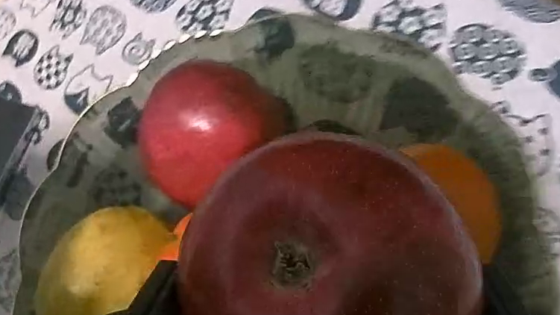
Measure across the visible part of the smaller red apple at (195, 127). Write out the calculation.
True span ≈ 6.2 cm
Edges: (144, 168), (255, 80)
Span in the image = sqrt((255 - 144)^2 + (168 - 80)^2) = 142 px
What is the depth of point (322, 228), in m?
0.09
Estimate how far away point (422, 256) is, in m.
0.09
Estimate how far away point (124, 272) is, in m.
0.17
